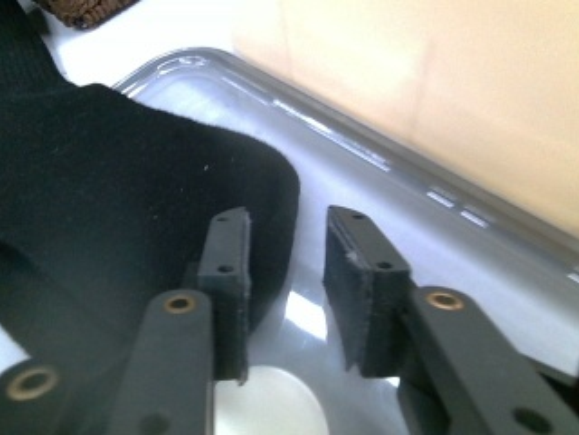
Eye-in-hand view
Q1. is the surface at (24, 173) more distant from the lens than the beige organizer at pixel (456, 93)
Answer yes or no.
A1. Yes.

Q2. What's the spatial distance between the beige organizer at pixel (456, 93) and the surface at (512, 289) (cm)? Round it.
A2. 6 cm.

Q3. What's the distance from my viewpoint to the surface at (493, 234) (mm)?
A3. 131 mm.

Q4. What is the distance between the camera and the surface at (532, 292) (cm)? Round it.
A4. 12 cm.

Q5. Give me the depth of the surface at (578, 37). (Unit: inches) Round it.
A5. 3 in.

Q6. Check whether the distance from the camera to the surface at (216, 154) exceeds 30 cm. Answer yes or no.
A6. No.

